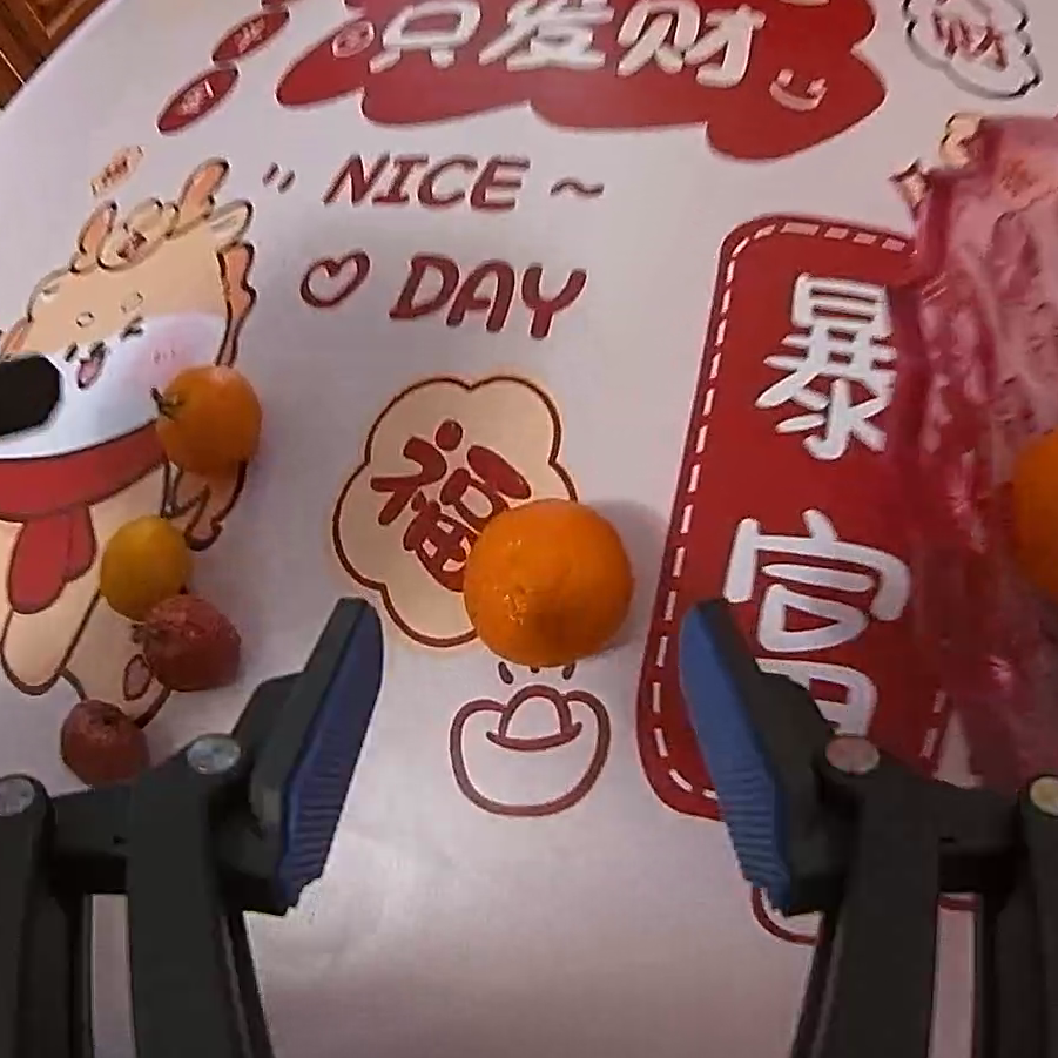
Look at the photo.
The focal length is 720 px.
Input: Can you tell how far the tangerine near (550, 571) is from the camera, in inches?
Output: Approximately 7 inches.
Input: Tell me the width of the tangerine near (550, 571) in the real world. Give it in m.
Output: Approximately 0.04 metres.
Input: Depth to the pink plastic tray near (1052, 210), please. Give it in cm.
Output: Approximately 18 centimetres.
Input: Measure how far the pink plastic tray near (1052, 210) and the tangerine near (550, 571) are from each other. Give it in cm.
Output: Approximately 19 centimetres.
